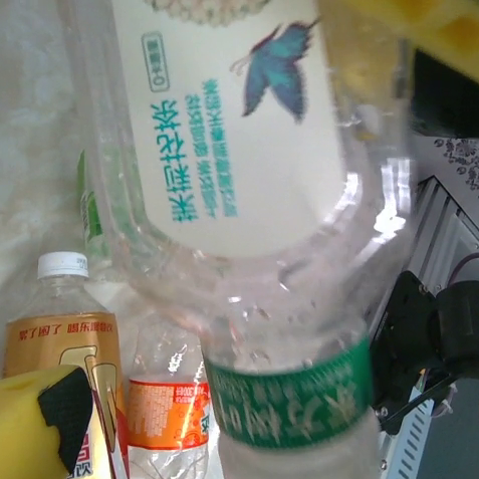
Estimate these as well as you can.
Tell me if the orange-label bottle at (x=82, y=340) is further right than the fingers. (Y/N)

N

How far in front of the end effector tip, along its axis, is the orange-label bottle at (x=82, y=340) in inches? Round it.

5 inches

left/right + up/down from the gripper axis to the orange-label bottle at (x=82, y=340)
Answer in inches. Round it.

left: 5 inches and down: 3 inches

